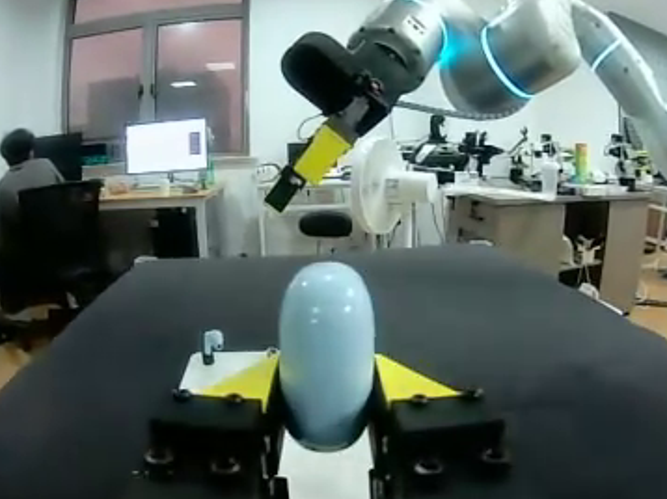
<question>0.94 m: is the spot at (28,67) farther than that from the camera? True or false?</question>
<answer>True</answer>
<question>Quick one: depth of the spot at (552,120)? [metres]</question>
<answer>Approx. 2.77 m</answer>
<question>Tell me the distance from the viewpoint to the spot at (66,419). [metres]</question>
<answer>Approx. 0.24 m</answer>
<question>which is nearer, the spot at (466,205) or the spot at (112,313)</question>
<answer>The spot at (112,313)</answer>
